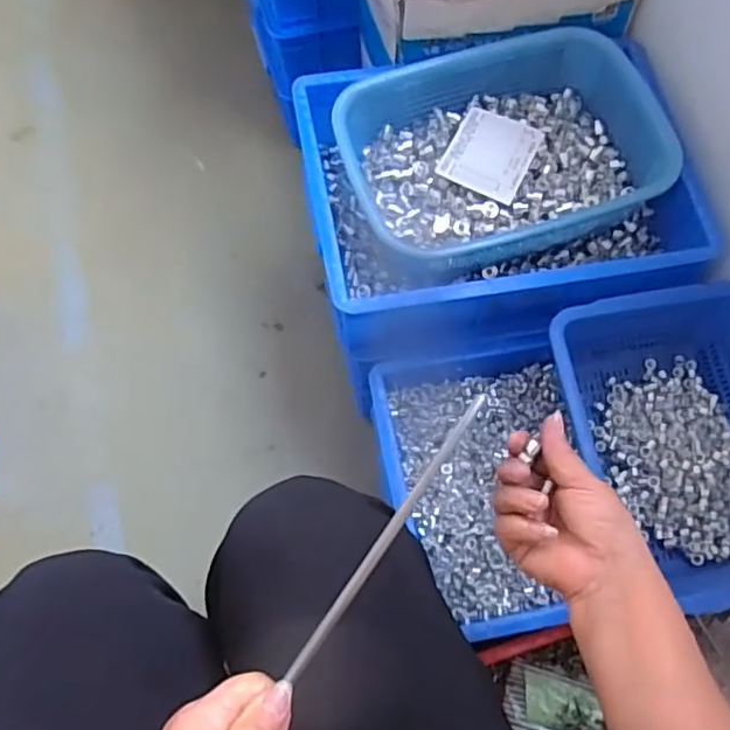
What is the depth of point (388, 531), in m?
0.413
